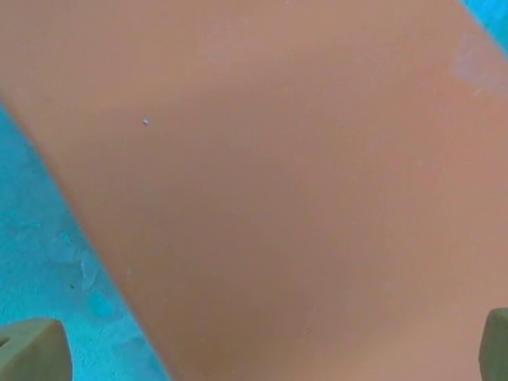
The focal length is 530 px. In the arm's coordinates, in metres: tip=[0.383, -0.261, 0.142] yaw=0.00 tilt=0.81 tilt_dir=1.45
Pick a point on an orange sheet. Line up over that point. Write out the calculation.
Orange sheet: at (312, 175)
Where the gripper would land: (245, 334)
Gap right in the picture ≈ 0.019 m
Gap up in the picture ≈ 0.046 m
Picture right, in the arm's axes = (cos(yaw), sin(yaw)) = (cos(0.00), sin(0.00)) = (1.000, 0.000)
Picture up, in the arm's axes = (-sin(yaw), cos(yaw)) = (0.000, 1.000)
Move = gap right * picture right + gap up * picture up = 0.019 * (1.000, 0.000) + 0.046 * (0.000, 1.000) = (0.019, 0.046) m
New position = tip + move = (0.383, -0.261) + (0.019, 0.046) = (0.402, -0.215) m
Length of the move = sqrt(0.019^2 + 0.046^2) = 0.050 m
Lined up to begin with (within 0.02 m)? 0.050 >= 0.02, so no
